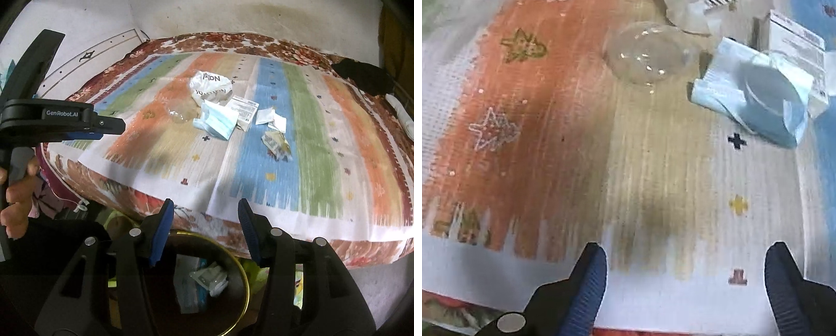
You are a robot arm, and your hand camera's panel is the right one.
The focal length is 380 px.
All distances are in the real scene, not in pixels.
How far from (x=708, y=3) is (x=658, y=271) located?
0.228 meters

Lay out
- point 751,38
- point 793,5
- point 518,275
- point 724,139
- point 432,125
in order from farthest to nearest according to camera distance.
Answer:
point 793,5 > point 751,38 > point 724,139 > point 432,125 > point 518,275

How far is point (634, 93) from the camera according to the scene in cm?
30.9

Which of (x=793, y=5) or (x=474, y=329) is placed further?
(x=793, y=5)

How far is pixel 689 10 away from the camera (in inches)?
11.74

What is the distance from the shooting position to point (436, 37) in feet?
0.984

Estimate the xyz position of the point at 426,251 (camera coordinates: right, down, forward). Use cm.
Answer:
(-14.2, 5.7, 23.3)

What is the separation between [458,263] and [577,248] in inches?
3.30

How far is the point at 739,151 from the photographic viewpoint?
299 mm

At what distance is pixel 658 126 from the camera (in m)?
0.299

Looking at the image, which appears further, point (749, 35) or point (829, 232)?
point (749, 35)

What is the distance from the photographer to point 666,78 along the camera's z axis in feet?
1.057

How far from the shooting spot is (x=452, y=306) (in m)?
0.236

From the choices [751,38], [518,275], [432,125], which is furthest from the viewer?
[751,38]

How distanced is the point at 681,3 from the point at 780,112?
12.8 cm

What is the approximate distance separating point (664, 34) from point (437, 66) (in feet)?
0.692

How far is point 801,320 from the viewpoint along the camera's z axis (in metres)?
0.082

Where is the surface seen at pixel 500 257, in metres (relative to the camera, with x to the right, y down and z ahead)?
(-0.087, 0.059, 0.241)

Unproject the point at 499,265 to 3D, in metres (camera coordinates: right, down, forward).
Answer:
(-0.088, 0.065, 0.239)

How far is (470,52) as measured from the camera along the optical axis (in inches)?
11.85

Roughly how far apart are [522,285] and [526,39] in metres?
0.208

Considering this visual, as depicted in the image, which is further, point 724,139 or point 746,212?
point 724,139

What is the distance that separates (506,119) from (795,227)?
241 millimetres
